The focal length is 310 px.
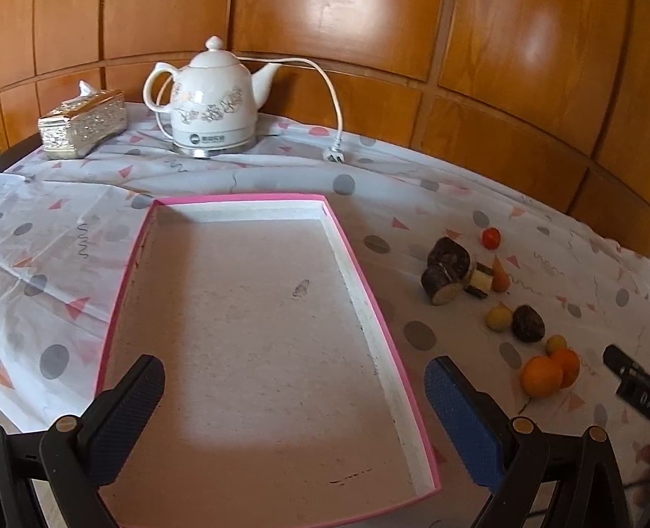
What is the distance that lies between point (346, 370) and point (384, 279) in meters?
0.114

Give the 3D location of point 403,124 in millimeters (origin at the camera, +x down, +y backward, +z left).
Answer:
(-256, -524, -149)

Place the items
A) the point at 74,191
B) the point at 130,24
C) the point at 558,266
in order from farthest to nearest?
the point at 130,24 → the point at 558,266 → the point at 74,191

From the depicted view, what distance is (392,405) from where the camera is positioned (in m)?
0.191

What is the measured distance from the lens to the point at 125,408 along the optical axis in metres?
0.069

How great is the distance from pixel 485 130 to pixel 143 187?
57.9 centimetres

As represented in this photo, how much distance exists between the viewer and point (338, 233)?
295mm

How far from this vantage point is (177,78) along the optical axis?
0.396m

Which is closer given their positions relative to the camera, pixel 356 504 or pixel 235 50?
pixel 356 504

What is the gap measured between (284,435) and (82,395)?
5.71 inches

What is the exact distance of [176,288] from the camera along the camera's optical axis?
241mm

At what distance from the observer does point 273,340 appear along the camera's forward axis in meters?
0.222

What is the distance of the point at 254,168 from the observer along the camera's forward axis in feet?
1.286

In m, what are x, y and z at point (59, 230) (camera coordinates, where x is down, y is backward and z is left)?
(-0.041, -0.272, 0.316)

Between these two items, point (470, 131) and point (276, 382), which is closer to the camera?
point (276, 382)

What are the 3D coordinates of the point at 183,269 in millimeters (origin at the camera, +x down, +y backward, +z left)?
(5, -258, 126)

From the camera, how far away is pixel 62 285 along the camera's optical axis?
214mm

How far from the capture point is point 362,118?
532 mm

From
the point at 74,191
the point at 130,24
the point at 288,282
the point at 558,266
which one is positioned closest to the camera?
the point at 288,282

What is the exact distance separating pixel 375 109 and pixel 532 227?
345mm

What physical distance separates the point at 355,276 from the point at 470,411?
0.186m

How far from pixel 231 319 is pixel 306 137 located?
41.3 centimetres

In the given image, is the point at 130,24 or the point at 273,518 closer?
the point at 273,518
